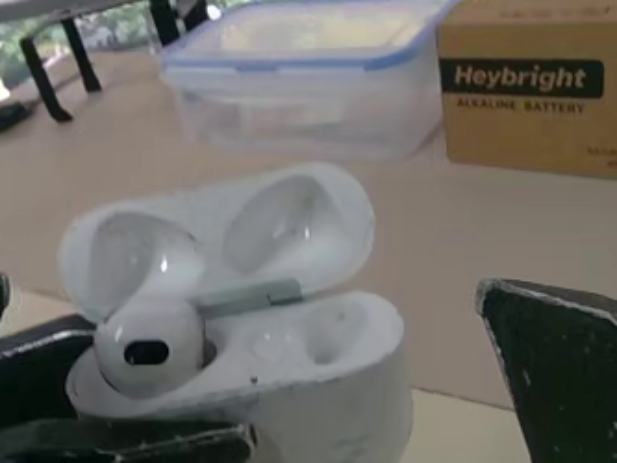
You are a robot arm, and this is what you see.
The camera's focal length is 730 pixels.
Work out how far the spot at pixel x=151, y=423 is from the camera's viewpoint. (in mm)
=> 102 millimeters.
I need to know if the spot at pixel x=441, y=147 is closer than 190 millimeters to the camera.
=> No.
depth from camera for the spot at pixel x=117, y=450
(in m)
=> 0.098 meters.
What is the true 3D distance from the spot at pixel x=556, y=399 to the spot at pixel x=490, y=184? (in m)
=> 0.349 meters.
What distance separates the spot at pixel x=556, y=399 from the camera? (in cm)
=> 9.0 centimeters.
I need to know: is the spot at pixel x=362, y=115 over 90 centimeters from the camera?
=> No.
